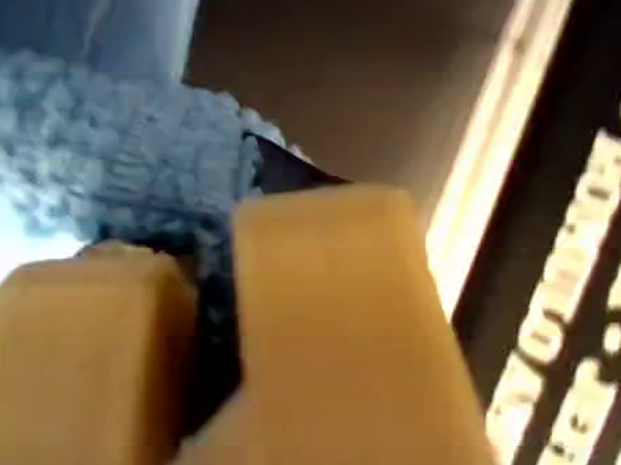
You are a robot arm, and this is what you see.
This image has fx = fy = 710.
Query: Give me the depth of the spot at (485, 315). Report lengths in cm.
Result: Around 49.1 centimeters.
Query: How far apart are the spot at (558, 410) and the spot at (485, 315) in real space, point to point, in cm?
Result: roughly 7.8 centimeters
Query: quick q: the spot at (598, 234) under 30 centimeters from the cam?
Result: nope
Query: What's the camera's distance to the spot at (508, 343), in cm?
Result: 48.3 centimeters from the camera.
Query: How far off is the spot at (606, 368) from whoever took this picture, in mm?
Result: It's roughly 454 millimeters from the lens.
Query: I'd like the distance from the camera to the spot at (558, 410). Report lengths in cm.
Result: Around 46.7 centimeters.
